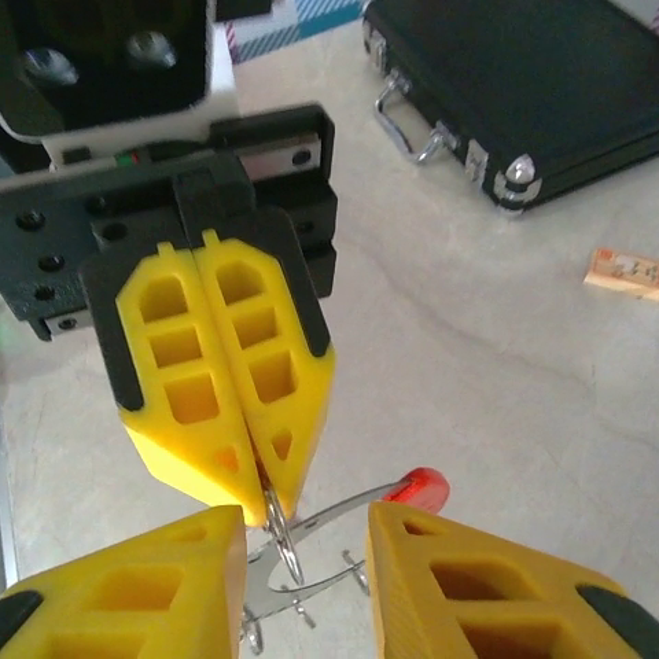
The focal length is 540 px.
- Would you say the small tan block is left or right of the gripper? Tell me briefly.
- Right.
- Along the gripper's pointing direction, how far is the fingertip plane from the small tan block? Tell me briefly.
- 33.5 centimetres.
